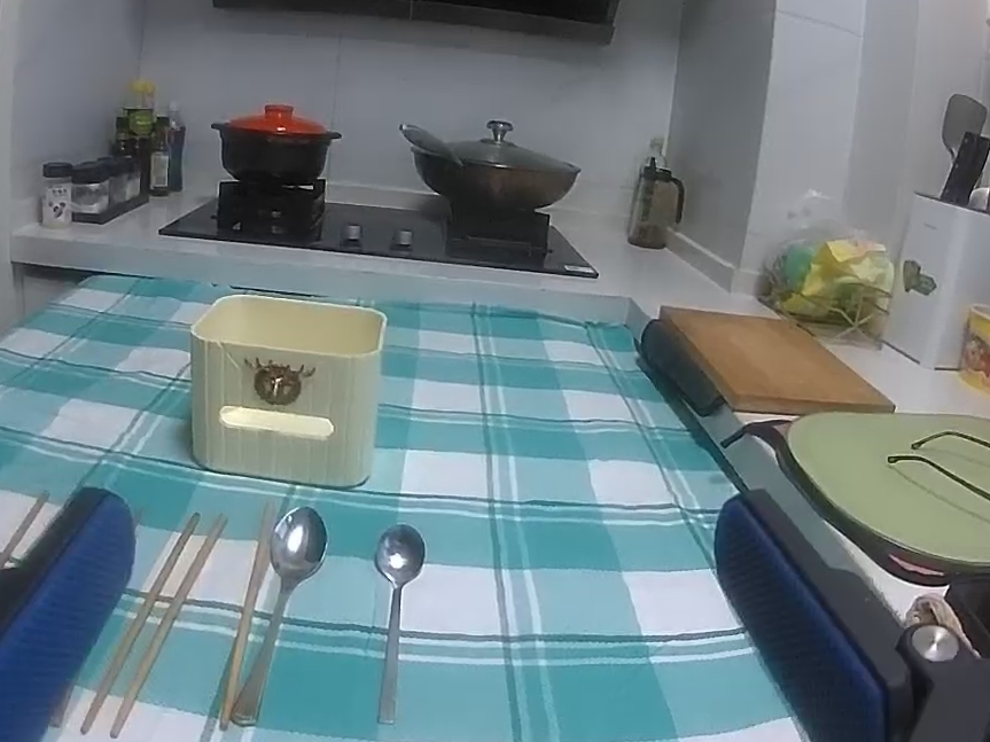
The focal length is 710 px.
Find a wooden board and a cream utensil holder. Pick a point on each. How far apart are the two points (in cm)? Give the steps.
Wooden board: at (768, 367), depth ≈ 74.2 cm
Cream utensil holder: at (283, 372), depth ≈ 55.4 cm
Difference across the image ≈ 51.0 cm
Depth difference = 74.2 - 55.4 = 18.8 cm
Straight-line distance = √(difference across the image² + depth difference²) = √(51.0² + 18.8²) = 54.4 cm
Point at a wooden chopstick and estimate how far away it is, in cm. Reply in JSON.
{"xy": [219, 522], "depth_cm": 50.8}
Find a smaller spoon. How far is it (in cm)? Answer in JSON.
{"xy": [398, 548], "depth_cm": 48.5}
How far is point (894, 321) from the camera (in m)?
0.926
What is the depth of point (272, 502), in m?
0.549
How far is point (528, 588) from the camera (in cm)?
47.4
